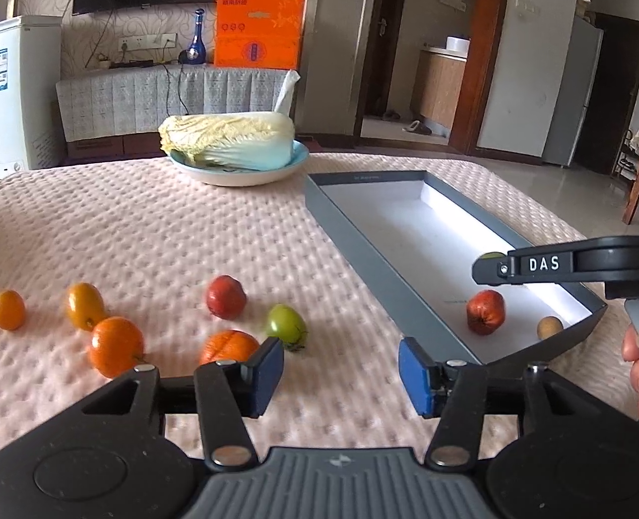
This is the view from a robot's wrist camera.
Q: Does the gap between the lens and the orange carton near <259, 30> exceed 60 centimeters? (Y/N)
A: Y
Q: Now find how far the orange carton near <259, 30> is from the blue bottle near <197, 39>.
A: 42.6 centimeters
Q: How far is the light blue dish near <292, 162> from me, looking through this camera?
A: 51.5 centimeters
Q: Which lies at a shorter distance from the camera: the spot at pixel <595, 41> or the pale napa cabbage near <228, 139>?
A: the pale napa cabbage near <228, 139>
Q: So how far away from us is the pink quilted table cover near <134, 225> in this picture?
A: 37.4 centimeters
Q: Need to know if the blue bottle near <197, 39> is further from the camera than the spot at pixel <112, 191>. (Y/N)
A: Y
